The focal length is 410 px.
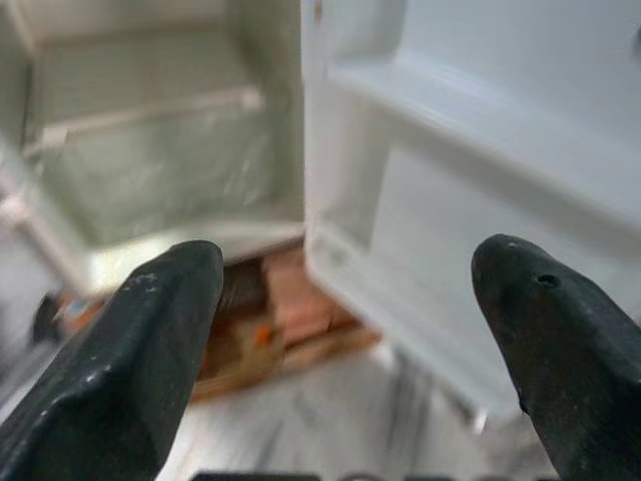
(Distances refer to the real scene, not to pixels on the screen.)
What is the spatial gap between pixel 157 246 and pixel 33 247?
0.624ft

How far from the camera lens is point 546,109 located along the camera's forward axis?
329 millimetres

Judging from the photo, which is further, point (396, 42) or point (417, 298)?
point (417, 298)

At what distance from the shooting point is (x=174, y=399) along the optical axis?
2.85 inches

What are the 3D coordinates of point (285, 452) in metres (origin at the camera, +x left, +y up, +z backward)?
(0.067, -0.391, -0.744)

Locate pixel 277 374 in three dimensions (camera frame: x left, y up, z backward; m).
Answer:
(0.091, -0.274, -0.825)

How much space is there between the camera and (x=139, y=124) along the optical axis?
0.555 meters

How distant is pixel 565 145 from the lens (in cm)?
31.4

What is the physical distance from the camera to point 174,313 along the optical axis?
0.228 feet

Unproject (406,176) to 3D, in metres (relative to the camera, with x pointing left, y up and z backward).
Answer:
(-0.102, 0.076, -0.496)

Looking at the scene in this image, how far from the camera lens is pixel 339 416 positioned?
2.592 ft

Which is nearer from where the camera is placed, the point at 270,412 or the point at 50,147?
the point at 50,147

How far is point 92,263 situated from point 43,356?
0.315 m

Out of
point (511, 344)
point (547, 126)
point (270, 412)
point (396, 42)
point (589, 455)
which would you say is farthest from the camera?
point (270, 412)

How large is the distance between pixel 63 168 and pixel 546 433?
0.649 m

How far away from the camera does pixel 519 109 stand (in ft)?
1.113

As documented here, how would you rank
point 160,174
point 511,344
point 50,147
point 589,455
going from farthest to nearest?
1. point 160,174
2. point 50,147
3. point 511,344
4. point 589,455

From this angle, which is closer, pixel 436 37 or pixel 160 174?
pixel 436 37

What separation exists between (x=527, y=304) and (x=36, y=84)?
70.3 cm

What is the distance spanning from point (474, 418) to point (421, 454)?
0.127 metres

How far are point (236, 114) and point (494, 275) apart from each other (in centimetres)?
57.3

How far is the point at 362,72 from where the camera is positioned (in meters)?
0.391

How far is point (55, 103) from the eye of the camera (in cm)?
54.6
